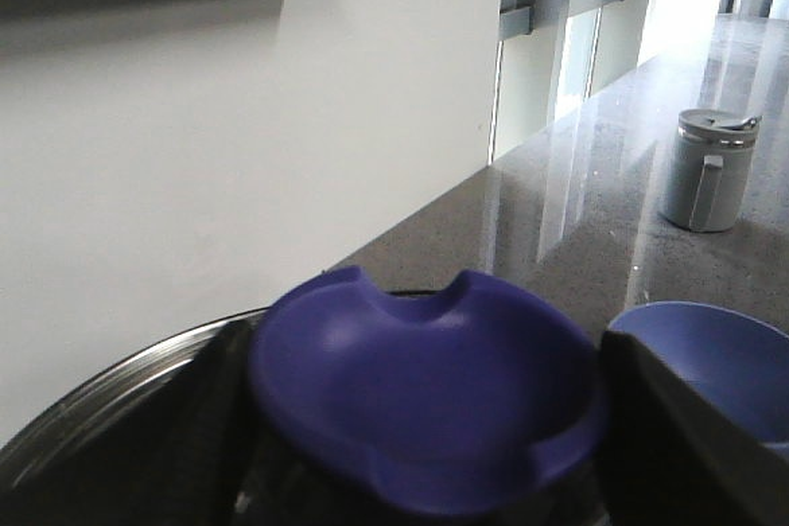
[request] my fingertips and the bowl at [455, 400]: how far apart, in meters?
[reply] 0.015 meters
